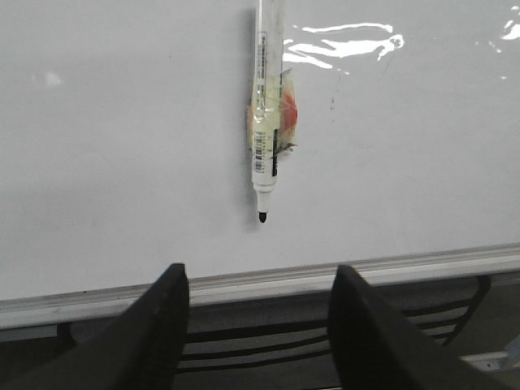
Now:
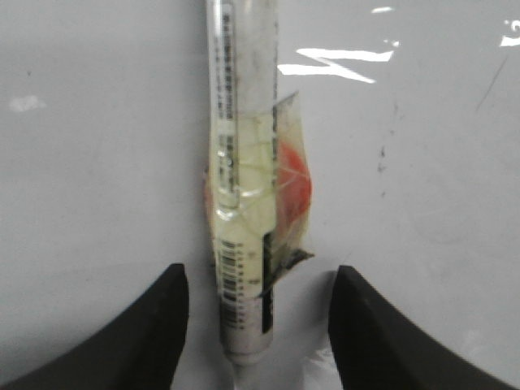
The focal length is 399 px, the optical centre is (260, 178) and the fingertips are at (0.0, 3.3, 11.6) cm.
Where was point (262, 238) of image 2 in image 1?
[273, 131]
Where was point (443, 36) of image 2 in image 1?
[363, 44]
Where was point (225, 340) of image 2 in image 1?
[255, 179]
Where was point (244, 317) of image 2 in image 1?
[264, 167]
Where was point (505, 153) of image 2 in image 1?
[394, 102]
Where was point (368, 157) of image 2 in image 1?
[325, 102]
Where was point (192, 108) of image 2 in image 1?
[240, 76]
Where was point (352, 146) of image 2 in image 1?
[317, 97]
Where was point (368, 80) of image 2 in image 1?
[326, 64]
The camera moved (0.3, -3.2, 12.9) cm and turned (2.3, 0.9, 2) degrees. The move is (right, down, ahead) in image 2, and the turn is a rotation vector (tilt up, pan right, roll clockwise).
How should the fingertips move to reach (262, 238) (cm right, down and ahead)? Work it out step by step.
In image 1: (273, 131)
Lens distortion: small
With the camera's turn undone = (273, 131) rotated by (-2.3, -0.9, -2) degrees = (265, 147)
Shift in y = 147 - 238 = -91 px
Pixels from centre = 147 - 178 = -31 px
Depth = (focal length * move down - pixels from centre * move ahead) / shift = (399 * (-3.2) - (-31) * 12.9) / (-91) = (-1276.8 - (-399.9)) / (-91) = -876.9 / (-91) = 9.6 cm
Right of the camera = (x - centre x) * depth / focal length = (262 - 260) * 9.6 / 399 = 0.0 cm
Down from the camera = (y - centre y) * depth / focal length = (238 - 178) * 9.6 / 399 = 1.4 cm
From the fingertips = (right, down, depth) - fingertips = (0.0, 1.4, 9.6) - (0.0, 3.3, 11.6) = (0.0, -1.9, -2.0) cm
Between the fingers? no
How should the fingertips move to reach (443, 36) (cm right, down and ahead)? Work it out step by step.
In image 1: (363, 44)
Lens distortion: small
With the camera's turn undone = (363, 44) rotated by (-2.3, -0.9, -2) degrees = (351, 59)
Shift in x = 351 - 443 = -92 px
Pixels from centre = 351 - 260 = 91 px
Depth = (focal length * move right - pixels from centre * move ahead) / shift = (399 * 0.3 - 91 * 12.9) / (-92) = (119.7 - 1173.9) / (-92) = -1054.2 / (-92) = 11.5 cm
Right of the camera = (x - centre x) * depth / focal length = (443 - 260) * 11.5 / 399 = 5.3 cm
Down from the camera = (y - centre y) * depth / focal length = (36 - 178) * 11.5 / 399 = -4.1 cm
From the fingertips = (right, down, depth) - fingertips = (5.3, -4.1, 11.5) - (0.0, 3.3, 11.6) = (5.3, -7.4, -0.1) cm
Between the fingers? no
